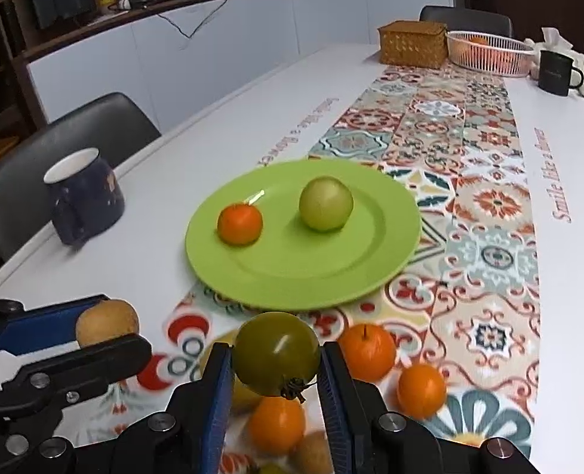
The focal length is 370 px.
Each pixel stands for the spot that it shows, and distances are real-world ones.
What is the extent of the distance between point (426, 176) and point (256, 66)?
4.807 ft

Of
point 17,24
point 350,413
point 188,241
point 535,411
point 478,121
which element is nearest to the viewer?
point 350,413

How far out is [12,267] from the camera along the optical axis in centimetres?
37.9

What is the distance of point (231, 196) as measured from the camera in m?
0.394

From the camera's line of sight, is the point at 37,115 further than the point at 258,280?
Yes

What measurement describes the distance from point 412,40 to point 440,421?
863 mm

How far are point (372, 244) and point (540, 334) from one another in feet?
0.540

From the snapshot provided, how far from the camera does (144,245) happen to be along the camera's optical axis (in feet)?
1.232

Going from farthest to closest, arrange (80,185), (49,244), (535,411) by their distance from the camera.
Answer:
(49,244), (80,185), (535,411)

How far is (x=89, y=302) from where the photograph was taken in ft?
0.468

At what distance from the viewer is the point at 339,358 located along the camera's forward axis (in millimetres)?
105

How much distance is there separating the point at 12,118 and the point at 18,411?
180.2 cm

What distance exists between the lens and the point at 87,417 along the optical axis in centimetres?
22.0

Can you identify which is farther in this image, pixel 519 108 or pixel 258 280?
pixel 519 108

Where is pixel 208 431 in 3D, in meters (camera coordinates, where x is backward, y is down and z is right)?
(-0.074, 0.044, -0.019)

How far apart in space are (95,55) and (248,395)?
111.3 centimetres

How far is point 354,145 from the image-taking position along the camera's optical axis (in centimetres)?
49.4

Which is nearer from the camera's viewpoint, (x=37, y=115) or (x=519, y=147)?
(x=519, y=147)

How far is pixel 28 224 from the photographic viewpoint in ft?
1.487

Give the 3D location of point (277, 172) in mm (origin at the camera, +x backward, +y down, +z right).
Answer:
(-420, -75, -16)

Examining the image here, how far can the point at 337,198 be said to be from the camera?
32.1cm

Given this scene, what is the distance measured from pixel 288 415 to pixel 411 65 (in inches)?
34.86

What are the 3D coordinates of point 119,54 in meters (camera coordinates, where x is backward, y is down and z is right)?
(-0.978, -0.591, -0.541)
